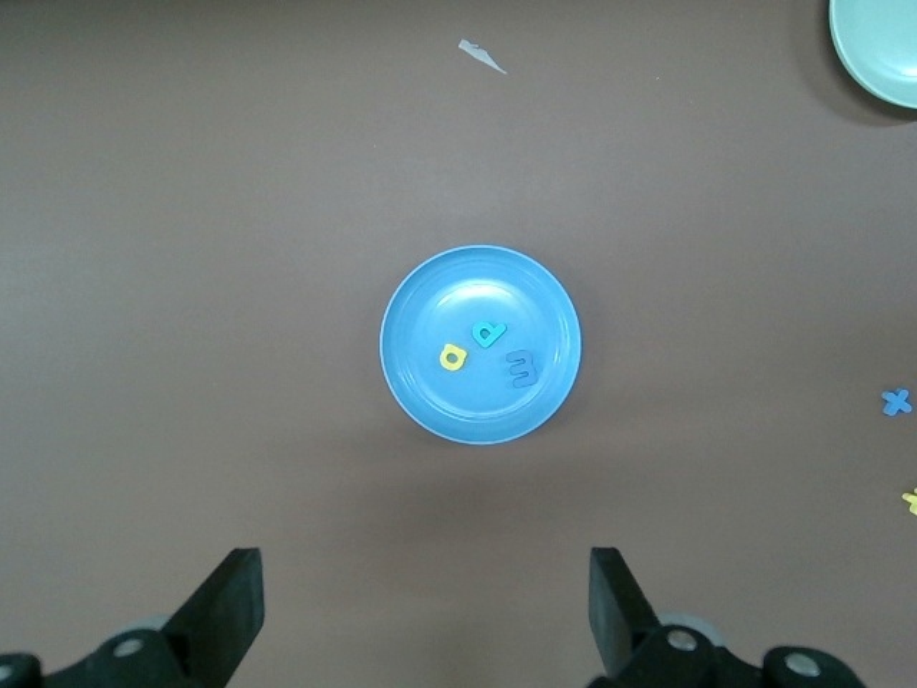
> The blue plate width, in centimeters? No need to be exact.
20
> What's the distance from my viewpoint to the blue plate, in centimeters? No need to be exact.
57
